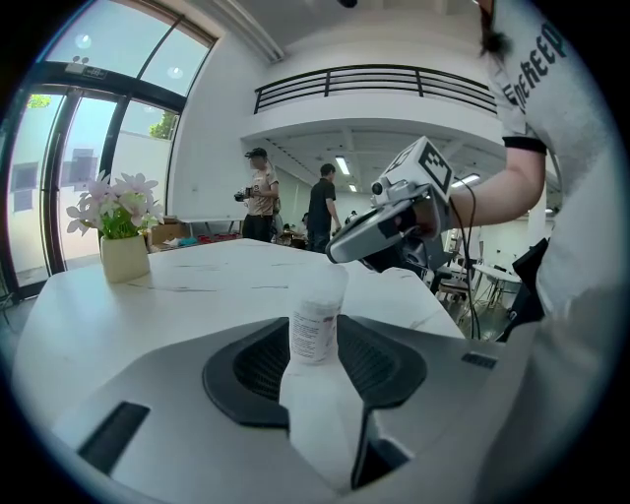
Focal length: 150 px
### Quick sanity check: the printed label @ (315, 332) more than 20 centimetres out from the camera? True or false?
false

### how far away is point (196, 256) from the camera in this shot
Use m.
0.347

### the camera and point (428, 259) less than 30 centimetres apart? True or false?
true

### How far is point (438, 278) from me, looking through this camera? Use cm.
50.0

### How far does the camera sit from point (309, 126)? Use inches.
77.6

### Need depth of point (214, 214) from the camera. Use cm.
223.8

